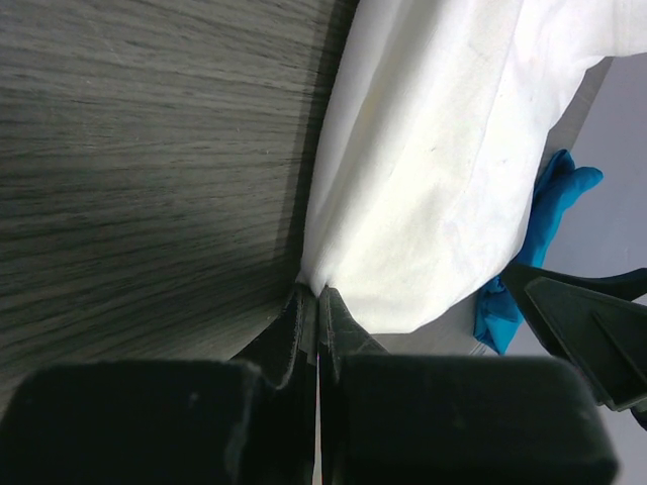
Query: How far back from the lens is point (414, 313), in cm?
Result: Close to 18.9 centimeters.
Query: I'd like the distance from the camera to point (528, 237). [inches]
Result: 17.4 inches, roughly.
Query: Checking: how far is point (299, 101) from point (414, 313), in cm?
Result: 11.7 centimeters or so.
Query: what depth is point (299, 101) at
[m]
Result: 0.112 meters or so.
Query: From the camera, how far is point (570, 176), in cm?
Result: About 44.9 centimeters from the camera.
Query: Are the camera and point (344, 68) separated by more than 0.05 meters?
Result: Yes
